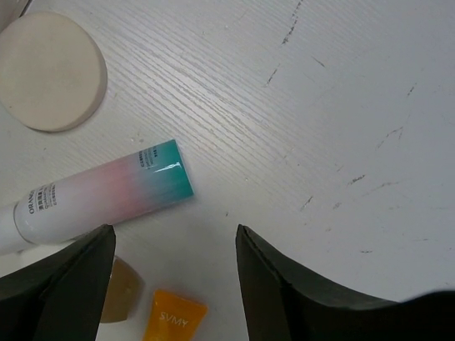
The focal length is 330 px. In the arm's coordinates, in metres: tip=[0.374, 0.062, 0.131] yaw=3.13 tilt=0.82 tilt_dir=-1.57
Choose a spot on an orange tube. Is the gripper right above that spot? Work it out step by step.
Orange tube: pixel (176, 317)
Going straight down, the gripper lands at: (183, 207)
Error right in the image: about -0.005 m
Error up in the image: about -0.088 m
Image right, in the arm's axes = (cos(yaw), sin(yaw)) = (cos(3.13), sin(3.13)) = (-1.000, 0.012)
Image up, in the arm's axes = (-sin(yaw), cos(yaw)) = (-0.012, -1.000)
Move = error right * image right + error up * image up = -0.005 * (-1.000, 0.012) + (-0.088) * (-0.012, -1.000) = (0.006, 0.088) m
Goal = tip + move = (0.374, 0.062) + (0.006, 0.088) = (0.380, 0.150) m
Distance to move = sqrt(0.006^2 + 0.088^2) = 0.088 m
Lined up (within 0.02 m)? 0.088 >= 0.02, so no
